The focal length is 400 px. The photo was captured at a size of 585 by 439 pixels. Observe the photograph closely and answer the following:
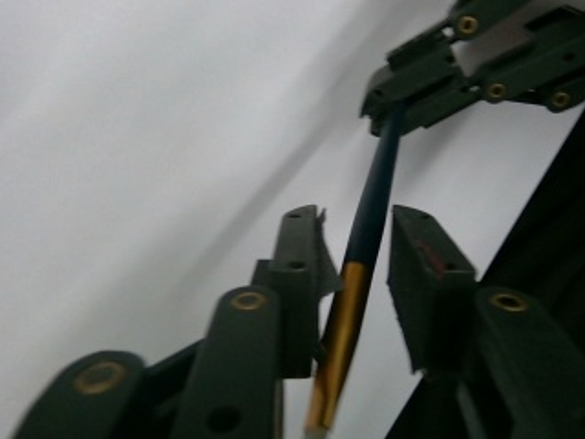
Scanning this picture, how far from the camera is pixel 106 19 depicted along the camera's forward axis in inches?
7.03

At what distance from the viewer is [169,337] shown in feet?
0.567

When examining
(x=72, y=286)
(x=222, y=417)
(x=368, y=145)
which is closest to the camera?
(x=222, y=417)

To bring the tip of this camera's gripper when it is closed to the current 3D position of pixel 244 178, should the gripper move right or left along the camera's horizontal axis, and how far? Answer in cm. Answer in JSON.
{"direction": "left", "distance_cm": 3.8}

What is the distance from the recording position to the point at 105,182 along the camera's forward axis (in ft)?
0.568

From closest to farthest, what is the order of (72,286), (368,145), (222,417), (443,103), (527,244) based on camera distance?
1. (222,417)
2. (443,103)
3. (72,286)
4. (368,145)
5. (527,244)

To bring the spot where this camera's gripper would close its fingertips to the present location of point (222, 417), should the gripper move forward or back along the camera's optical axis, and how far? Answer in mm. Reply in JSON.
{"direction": "back", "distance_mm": 62}

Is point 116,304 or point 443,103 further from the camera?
point 116,304

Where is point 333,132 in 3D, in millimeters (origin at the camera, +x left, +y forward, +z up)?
(-20, 191, 42)

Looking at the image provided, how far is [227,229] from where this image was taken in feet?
0.591

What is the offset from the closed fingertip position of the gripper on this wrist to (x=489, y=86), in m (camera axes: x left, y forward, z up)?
(-0.055, 0.028, 0.056)

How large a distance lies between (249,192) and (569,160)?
23.7cm

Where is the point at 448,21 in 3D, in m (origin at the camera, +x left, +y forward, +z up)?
(-0.054, 0.132, 0.068)

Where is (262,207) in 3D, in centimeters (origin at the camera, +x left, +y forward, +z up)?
(1.4, 18.3, 0.5)

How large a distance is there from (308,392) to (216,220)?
0.289 ft

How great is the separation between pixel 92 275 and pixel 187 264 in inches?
1.50

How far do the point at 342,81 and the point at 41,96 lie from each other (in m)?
0.133

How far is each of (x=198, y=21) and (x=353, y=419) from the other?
198mm

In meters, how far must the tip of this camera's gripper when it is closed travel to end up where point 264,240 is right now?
0.076

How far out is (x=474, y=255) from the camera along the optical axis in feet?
0.654

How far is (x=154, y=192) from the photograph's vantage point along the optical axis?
176 mm

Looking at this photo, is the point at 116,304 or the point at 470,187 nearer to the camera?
the point at 116,304

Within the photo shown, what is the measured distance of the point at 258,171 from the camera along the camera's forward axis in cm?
18.4

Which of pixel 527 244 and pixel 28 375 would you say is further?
pixel 527 244

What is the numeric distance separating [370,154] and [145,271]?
116mm

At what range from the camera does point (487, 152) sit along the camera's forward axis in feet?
0.674

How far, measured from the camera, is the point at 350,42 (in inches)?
7.71
